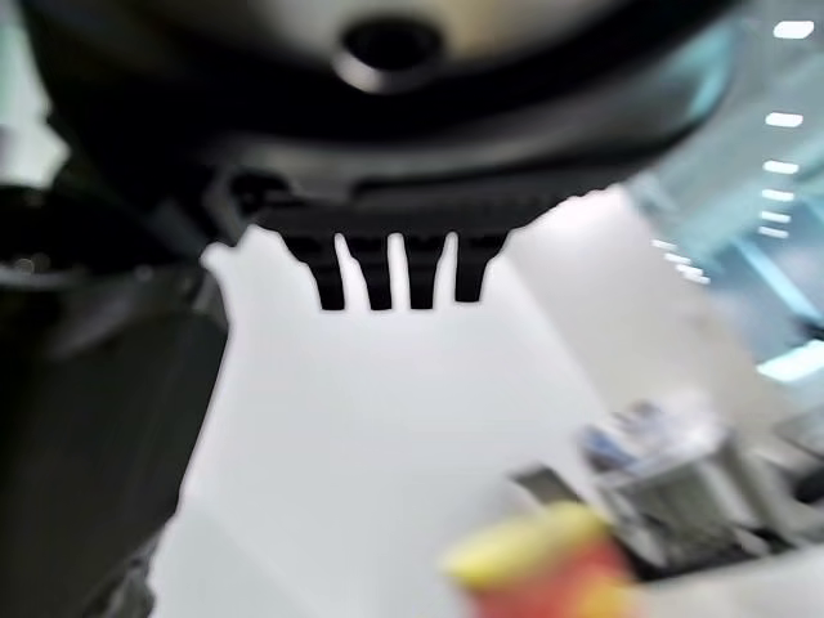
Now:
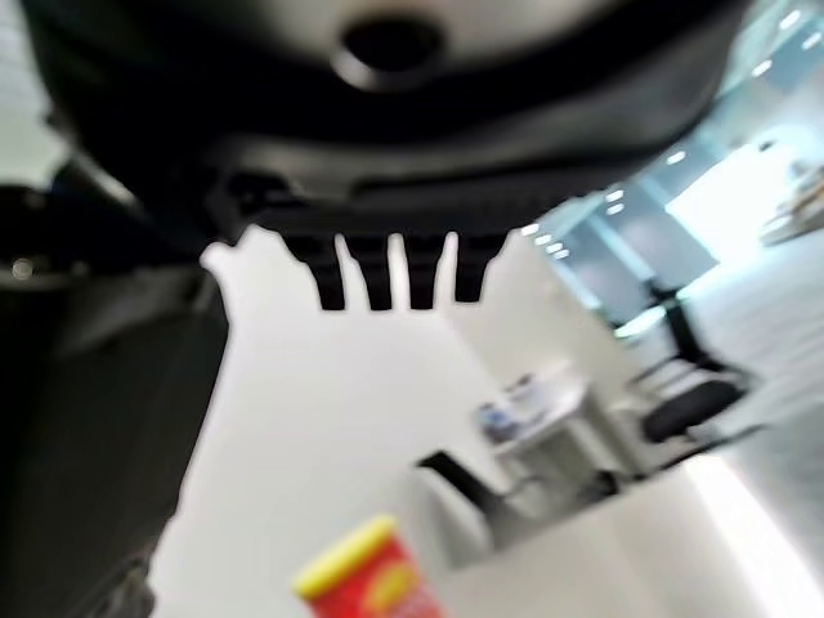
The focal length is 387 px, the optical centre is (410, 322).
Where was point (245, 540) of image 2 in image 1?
[331, 509]
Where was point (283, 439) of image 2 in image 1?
[378, 417]
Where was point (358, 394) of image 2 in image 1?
[455, 388]
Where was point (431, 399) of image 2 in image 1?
[531, 410]
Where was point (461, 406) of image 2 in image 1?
[563, 424]
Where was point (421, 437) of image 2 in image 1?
[514, 449]
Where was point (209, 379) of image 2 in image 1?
on the gripper
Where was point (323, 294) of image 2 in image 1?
on the gripper
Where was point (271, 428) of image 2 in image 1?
[367, 403]
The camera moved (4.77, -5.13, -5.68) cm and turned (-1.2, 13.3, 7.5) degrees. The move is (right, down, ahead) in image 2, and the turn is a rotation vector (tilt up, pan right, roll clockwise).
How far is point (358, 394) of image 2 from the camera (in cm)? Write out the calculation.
Same point in image 1: (455, 388)
Lens distortion: small
With the camera's turn undone = (455, 388) rotated by (1.2, -13.3, -7.5) degrees = (373, 379)
Parallax in x = 373 − 358 = 15 px
Pixels from centre = 373 − 410 = -37 px
Depth = (focal length × move right − pixels from centre × move ahead) / parallax = (387 × 4.77 − (-37) × (-5.68)) / 15 = (1845.99 − 210.16) / 15 = 1635.83 / 15 = 109.1 cm
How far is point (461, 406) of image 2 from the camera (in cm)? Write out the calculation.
Same point in image 1: (563, 424)
Lens distortion: small
With the camera's turn undone = (563, 424) rotated by (1.2, -13.3, -7.5) degrees = (476, 395)
Parallax in x = 476 − 461 = 15 px
Pixels from centre = 476 − 410 = 66 px
Depth = (focal length × move right − pixels from centre × move ahead) / parallax = (387 × 4.77 − 66 × (-5.68)) / 15 = (1845.99 − (-374.88)) / 15 = 2220.87 / 15 = 148.1 cm
